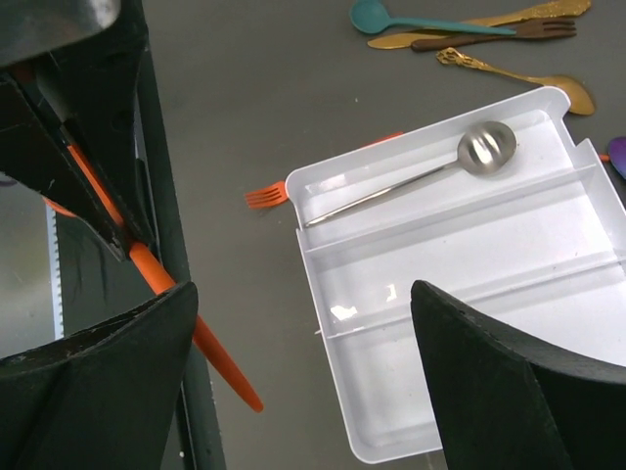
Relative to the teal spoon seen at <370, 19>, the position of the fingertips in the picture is lower.
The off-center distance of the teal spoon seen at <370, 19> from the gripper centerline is 2.8 in to the right.
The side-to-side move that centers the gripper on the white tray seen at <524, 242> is 7.8 in to the right.
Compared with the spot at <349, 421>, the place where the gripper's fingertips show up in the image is higher.
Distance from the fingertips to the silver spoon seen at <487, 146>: 11.1 in.
